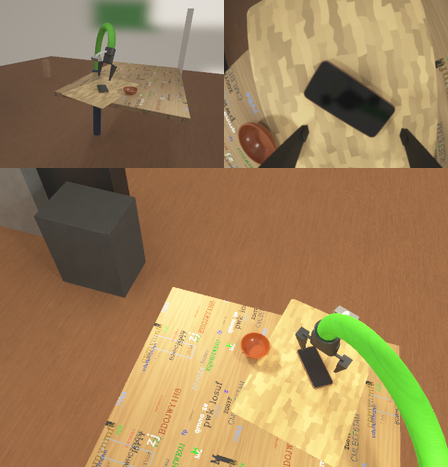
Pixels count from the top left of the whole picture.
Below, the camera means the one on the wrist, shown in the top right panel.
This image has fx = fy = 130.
fingertip-to-bowl lateral offset (centimetres; positive means right): -21.6
the bowl ahead of fingertips along the gripper's pointing direction (centimetres): 4.2
